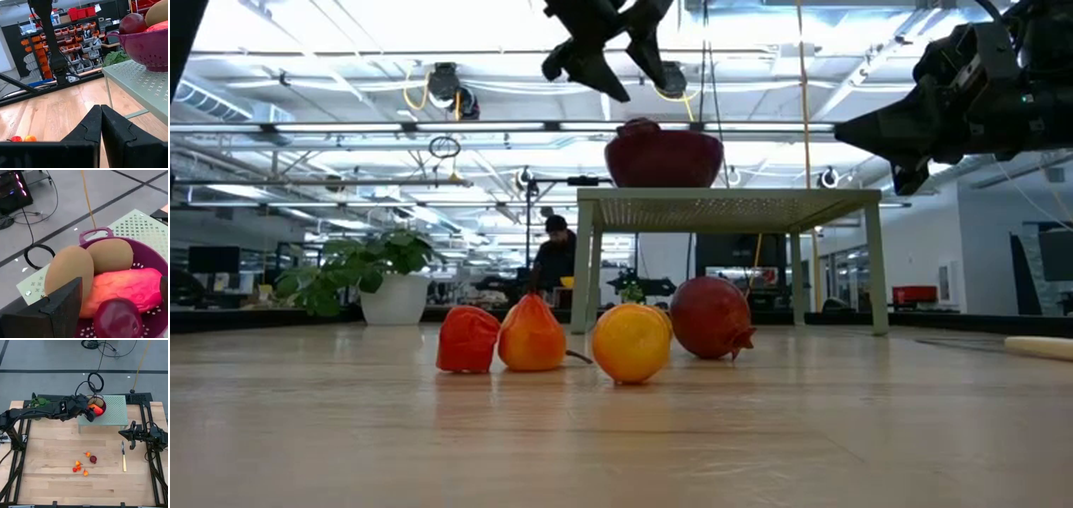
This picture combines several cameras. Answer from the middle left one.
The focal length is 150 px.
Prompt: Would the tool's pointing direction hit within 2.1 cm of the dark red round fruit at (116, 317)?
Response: no

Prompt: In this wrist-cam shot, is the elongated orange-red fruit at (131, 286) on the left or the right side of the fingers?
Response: right

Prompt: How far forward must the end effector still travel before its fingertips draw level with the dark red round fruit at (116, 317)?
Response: 0.8 cm

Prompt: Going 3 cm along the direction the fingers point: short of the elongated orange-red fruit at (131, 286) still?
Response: yes

